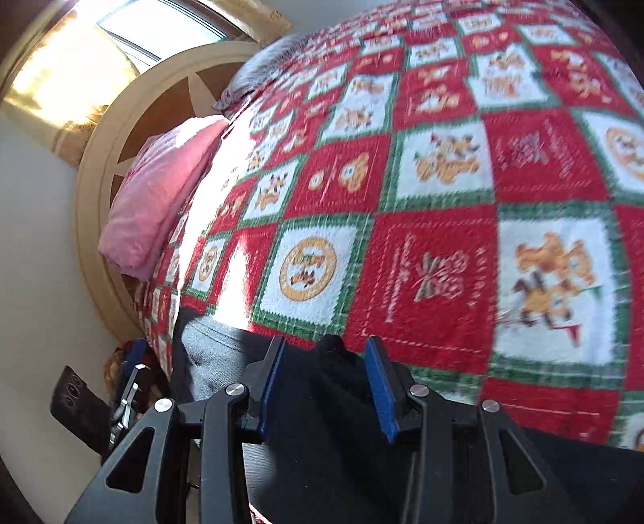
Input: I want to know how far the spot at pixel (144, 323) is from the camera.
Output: 60.6 centimeters.
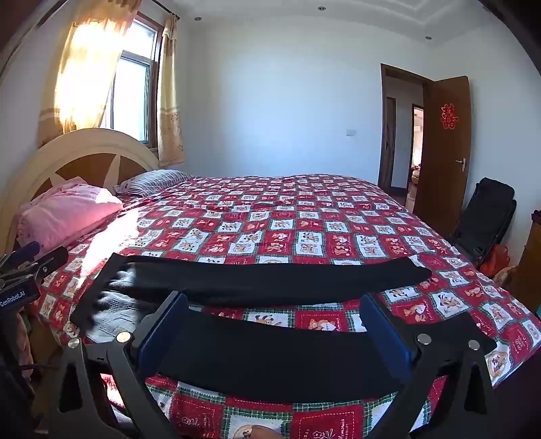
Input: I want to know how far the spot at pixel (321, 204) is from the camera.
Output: 97.3 centimeters.
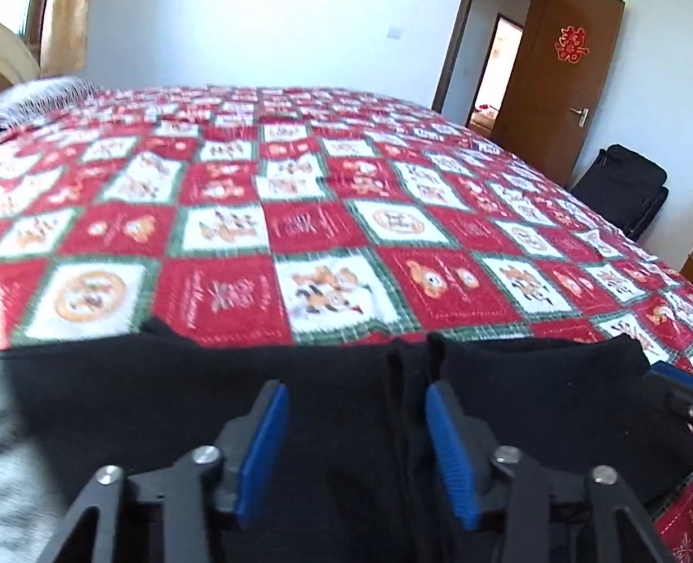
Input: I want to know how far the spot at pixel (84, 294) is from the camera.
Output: 17.8 centimeters.
